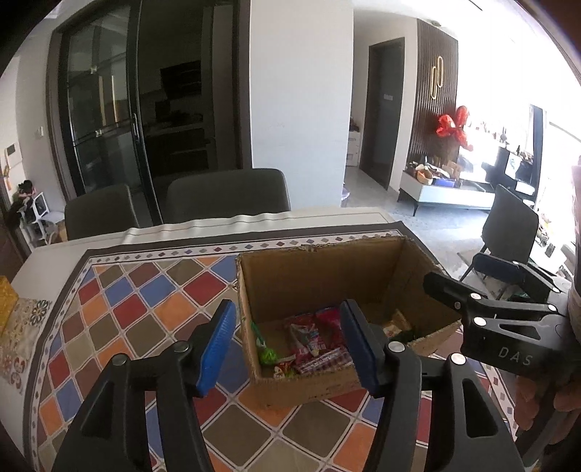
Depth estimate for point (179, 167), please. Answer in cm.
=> 284.1cm
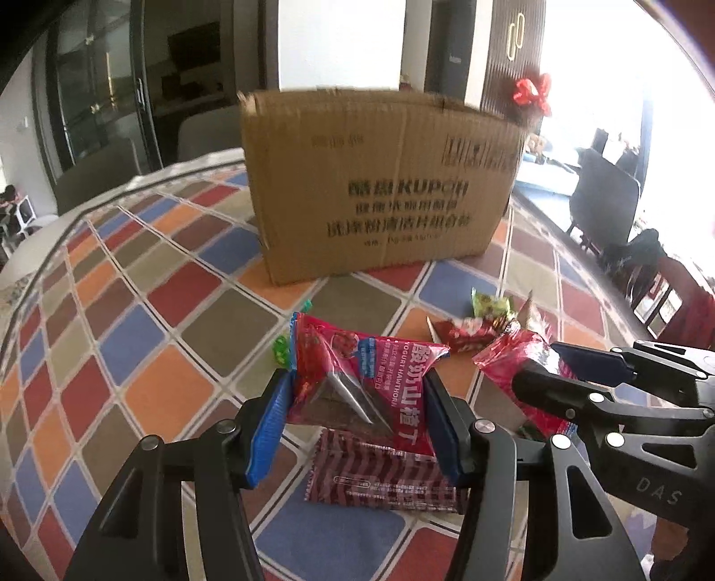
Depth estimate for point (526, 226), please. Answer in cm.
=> 34.2cm
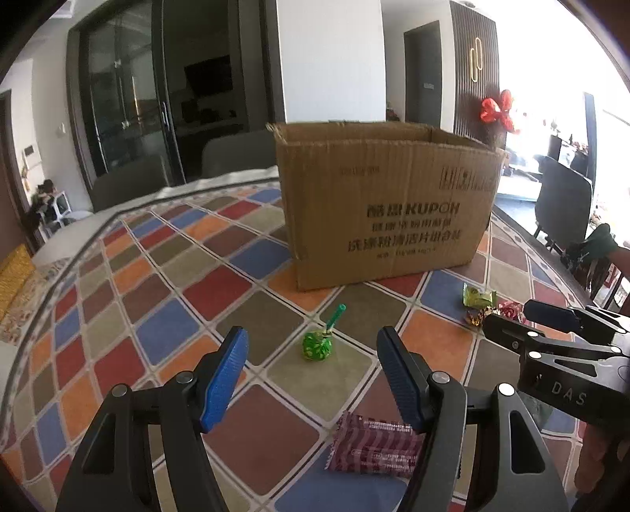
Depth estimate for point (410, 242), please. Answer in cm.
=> 22.9cm
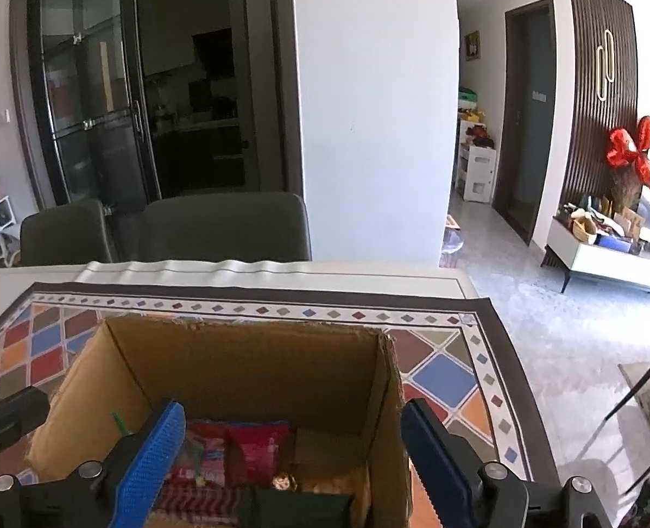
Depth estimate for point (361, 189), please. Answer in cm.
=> 132.4cm
